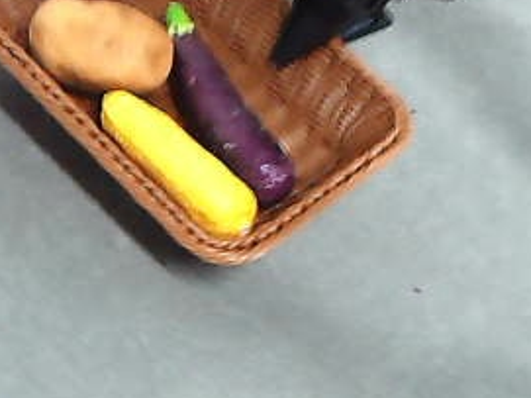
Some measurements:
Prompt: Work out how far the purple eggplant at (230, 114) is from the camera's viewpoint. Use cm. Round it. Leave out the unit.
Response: 61

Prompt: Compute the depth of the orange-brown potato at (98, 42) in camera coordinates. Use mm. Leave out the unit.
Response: 616

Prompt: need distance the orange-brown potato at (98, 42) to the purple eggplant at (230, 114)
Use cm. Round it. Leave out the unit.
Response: 10

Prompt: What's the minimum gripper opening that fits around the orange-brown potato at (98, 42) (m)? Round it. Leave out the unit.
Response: 0.06

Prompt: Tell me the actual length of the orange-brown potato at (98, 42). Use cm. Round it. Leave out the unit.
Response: 10

